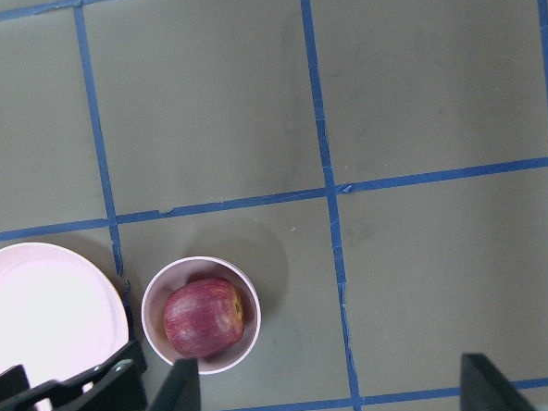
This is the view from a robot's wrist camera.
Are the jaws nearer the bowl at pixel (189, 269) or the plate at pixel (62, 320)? The bowl.
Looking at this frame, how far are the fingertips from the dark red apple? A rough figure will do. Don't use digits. Two hundred sixty-five millimetres.
